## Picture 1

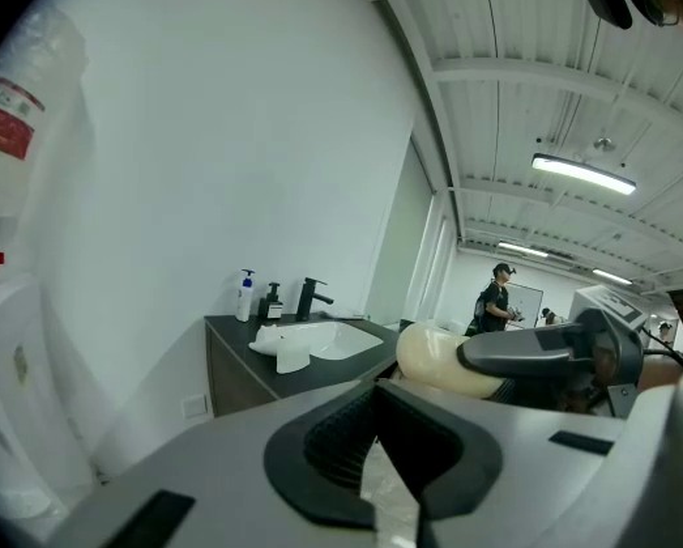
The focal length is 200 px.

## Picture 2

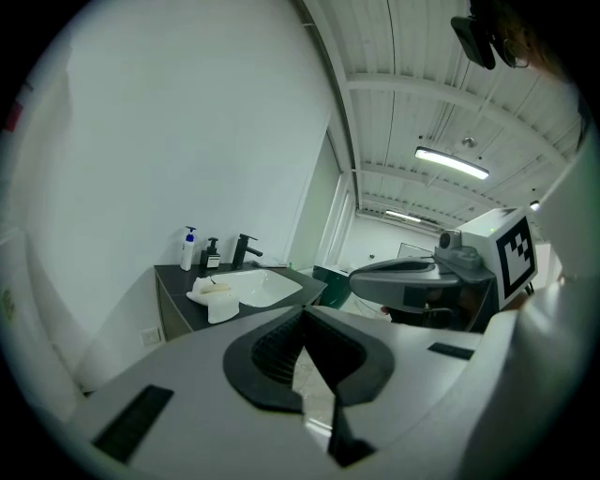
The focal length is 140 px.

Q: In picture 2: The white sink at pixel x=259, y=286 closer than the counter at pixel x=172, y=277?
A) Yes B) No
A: B
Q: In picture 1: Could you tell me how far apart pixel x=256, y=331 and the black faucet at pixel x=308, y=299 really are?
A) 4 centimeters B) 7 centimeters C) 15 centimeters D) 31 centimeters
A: D
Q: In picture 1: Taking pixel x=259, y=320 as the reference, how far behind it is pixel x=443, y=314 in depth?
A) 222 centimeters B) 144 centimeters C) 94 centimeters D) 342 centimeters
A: D
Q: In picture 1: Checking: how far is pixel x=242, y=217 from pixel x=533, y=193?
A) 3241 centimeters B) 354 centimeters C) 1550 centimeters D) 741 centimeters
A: B
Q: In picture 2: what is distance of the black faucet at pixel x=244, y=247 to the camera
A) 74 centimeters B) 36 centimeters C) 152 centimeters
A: A
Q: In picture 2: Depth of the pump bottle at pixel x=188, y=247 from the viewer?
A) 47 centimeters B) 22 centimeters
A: A
